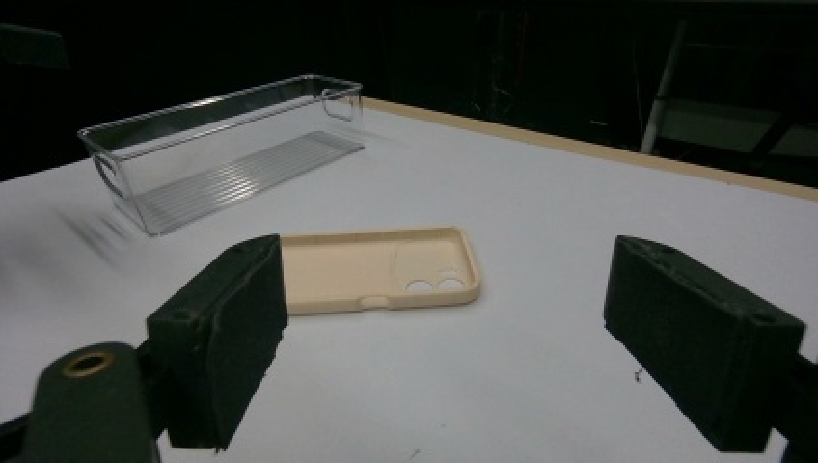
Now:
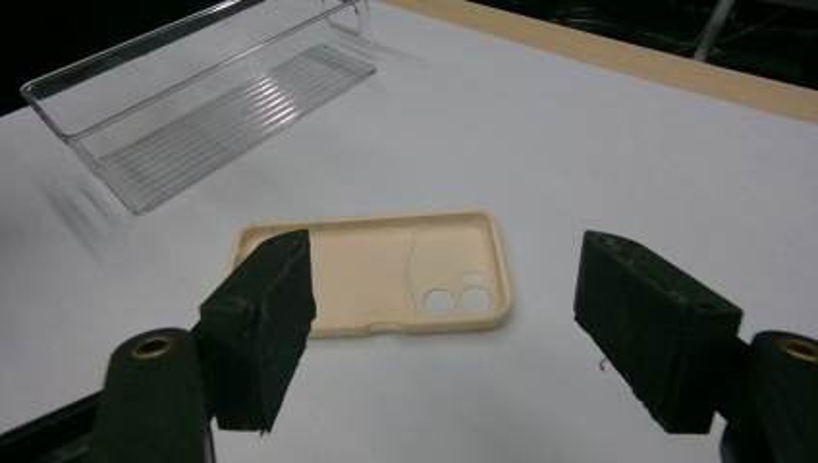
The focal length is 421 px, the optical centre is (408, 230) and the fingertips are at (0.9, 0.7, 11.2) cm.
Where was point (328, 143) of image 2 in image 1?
[323, 191]
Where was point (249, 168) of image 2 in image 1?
[253, 207]
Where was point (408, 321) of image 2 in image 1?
[393, 294]
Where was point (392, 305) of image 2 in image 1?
[380, 290]
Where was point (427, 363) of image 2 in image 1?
[410, 328]
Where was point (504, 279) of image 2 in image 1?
[474, 270]
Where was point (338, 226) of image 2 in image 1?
[332, 240]
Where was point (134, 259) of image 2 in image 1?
[147, 266]
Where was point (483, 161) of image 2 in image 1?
[454, 200]
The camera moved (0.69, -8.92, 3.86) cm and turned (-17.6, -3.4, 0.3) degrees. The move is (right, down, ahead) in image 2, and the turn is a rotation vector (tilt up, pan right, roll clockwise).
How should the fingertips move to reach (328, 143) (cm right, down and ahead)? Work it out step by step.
Match in image 1: (323, 191)
Lens distortion: small
With the camera's turn undone = (323, 191) rotated by (17.6, 3.4, -0.3) degrees = (343, 54)
Shift in y = 54 - 143 = -89 px
Pixels from centre = 54 - 230 = -176 px
Depth = (focal length * move down - pixels from centre * move ahead) / shift = (421 * (-8.92) - (-176) * 3.86) / (-89) = (-3755.32 - (-679.36)) / (-89) = -3075.96 / (-89) = 34.6 cm
Right of the camera = (x - centre x) * depth / focal length = (328 - 408) * 34.6 / 421 = -6.6 cm
Down from the camera = (y - centre y) * depth / focal length = (143 - 230) * 34.6 / 421 = -7.2 cm
From the fingertips = (right, down, depth) - fingertips = (-6.6, -7.2, 34.6) - (0.9, 0.7, 11.2) = (-7.5, -7.9, 23.4) cm
Would closing now pinch that exact spot? no
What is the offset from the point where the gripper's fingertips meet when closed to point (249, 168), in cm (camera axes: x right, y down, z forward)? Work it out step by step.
Match in image 1: (253, 207)
Lens distortion: small
With the camera's turn undone = (253, 207) rotated by (17.6, 3.4, -0.3) degrees = (271, 73)
Shift in y = 73 - 168 = -95 px
Pixels from centre = 73 - 230 = -157 px
Depth = (focal length * move down - pixels from centre * move ahead) / shift = (421 * (-8.92) - (-157) * 3.86) / (-95) = (-3755.32 - (-606.02)) / (-95) = -3149.3 / (-95) = 33.2 cm
Right of the camera = (x - centre x) * depth / focal length = (249 - 408) * 33.2 / 421 = -12.5 cm
Down from the camera = (y - centre y) * depth / focal length = (168 - 230) * 33.2 / 421 = -4.9 cm
From the fingertips = (right, down, depth) - fingertips = (-12.5, -4.9, 33.2) - (0.9, 0.7, 11.2) = (-13.4, -5.6, 22.0) cm
Would closing now pinch that exact spot? no
